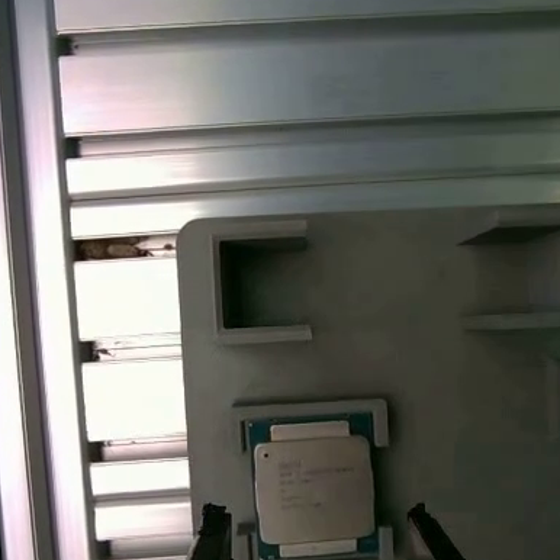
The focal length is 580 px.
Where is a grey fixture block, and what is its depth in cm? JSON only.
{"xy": [534, 269], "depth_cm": 21.6}
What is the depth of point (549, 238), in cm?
20.3
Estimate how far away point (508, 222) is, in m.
0.184
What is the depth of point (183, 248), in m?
0.221
